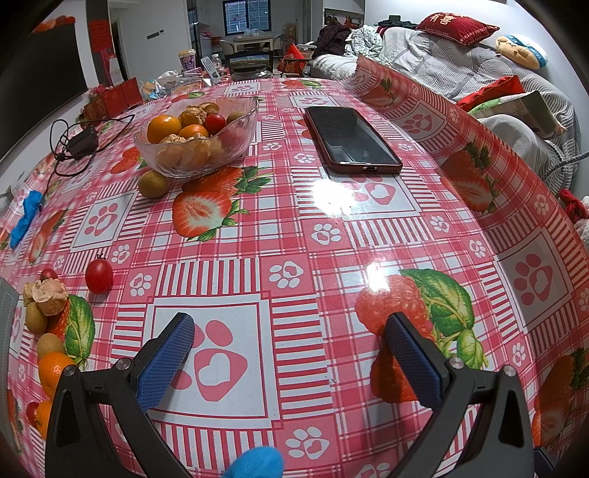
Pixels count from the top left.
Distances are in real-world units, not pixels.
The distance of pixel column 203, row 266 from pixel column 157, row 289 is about three centimetres.
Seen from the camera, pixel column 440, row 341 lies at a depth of ten centimetres.
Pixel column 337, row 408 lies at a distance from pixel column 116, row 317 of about fourteen centimetres.
